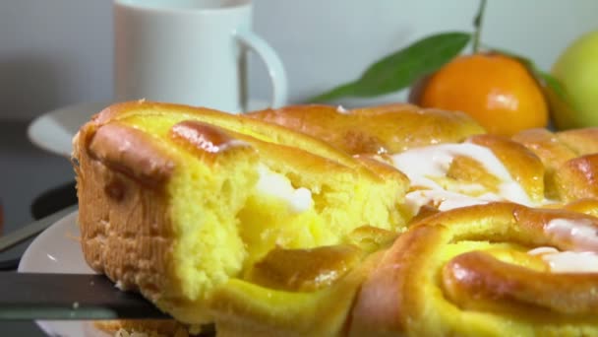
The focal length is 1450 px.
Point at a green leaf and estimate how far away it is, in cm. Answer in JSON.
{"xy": [402, 67], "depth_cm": 80.5}
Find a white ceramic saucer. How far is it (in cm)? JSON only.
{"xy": [71, 121], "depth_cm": 76.5}
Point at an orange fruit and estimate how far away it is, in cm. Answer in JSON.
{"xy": [488, 93], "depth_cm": 75.7}
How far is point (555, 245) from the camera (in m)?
0.499
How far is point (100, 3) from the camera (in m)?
0.834
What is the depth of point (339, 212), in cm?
52.2
